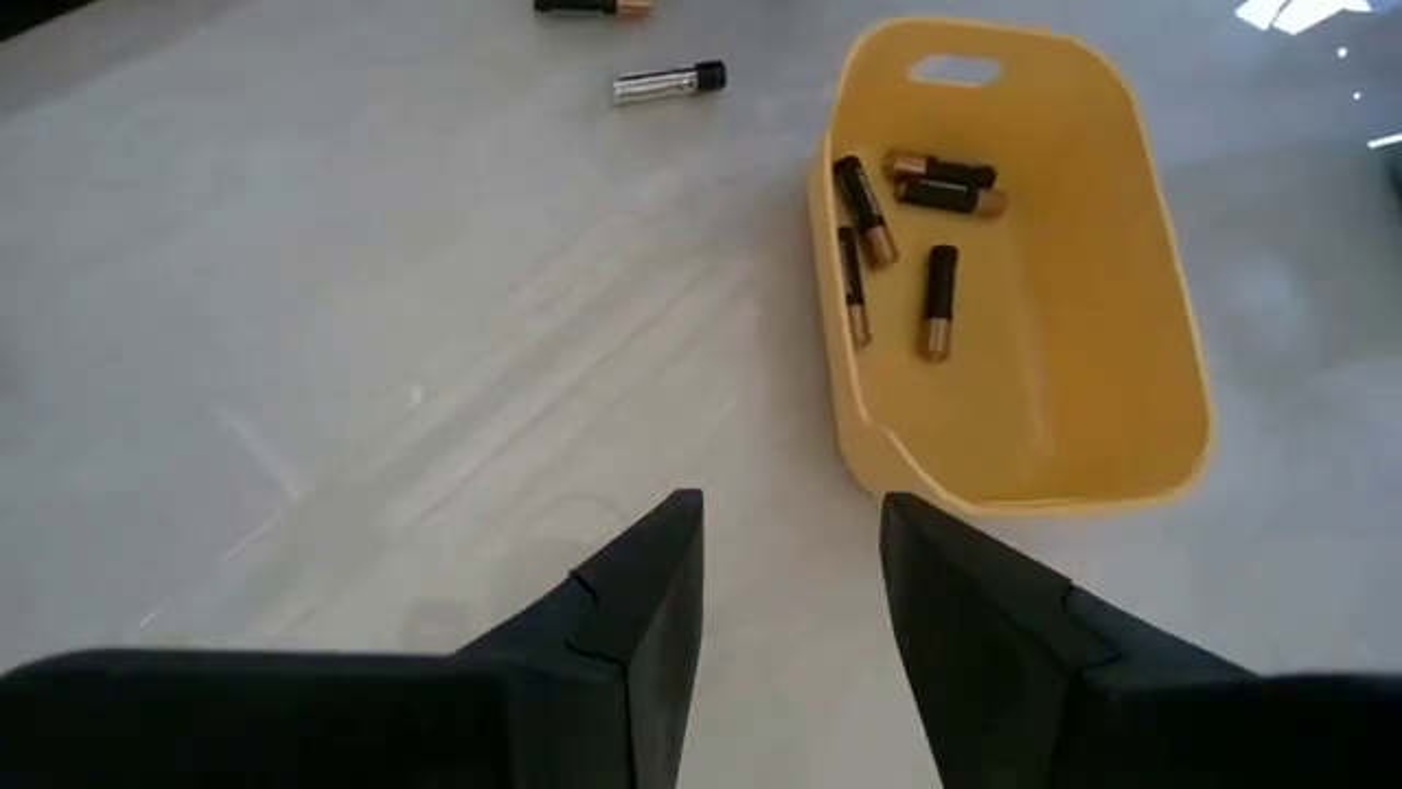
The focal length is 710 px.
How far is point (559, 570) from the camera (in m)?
0.215
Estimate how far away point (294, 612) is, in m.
0.198
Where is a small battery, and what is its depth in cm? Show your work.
Pixel: (640, 86)
Edges: (611, 90), (726, 74)
Span in pixels = sqrt((726 - 611)^2 + (90 - 74)^2) = 116 px
Real span: about 4.3 cm
Distance = focal length * real span / span in pixels = 710 * 4.3 / 116 = 26.3 cm
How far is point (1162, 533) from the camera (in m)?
0.263
